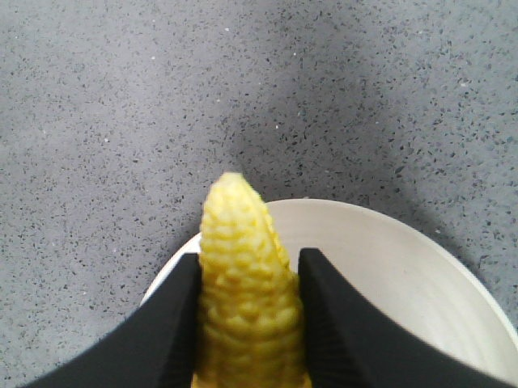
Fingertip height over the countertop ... 109 mm
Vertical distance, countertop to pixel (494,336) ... 21 mm
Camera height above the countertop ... 229 mm
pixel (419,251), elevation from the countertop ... 23 mm
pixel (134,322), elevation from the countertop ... 155 mm
